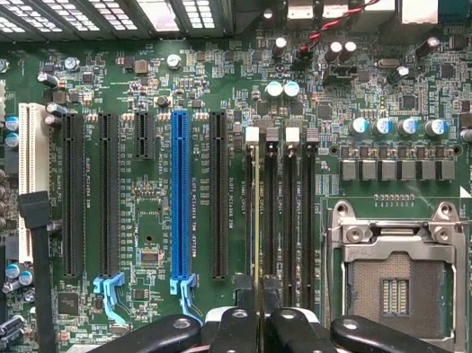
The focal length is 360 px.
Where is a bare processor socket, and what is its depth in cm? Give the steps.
Position in the image: (395, 283)
Edges: (326, 276), (466, 277)
Size in the image = sqrt((466 - 326)**2 + (277 - 276)**2) = 140 px
Real size ~ 7.6 cm
Depth = focal length * real size / size in the image = 360 * 7.6 / 140 = 19.5 cm
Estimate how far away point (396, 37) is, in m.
0.182
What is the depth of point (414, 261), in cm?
18.9
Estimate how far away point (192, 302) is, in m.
0.197
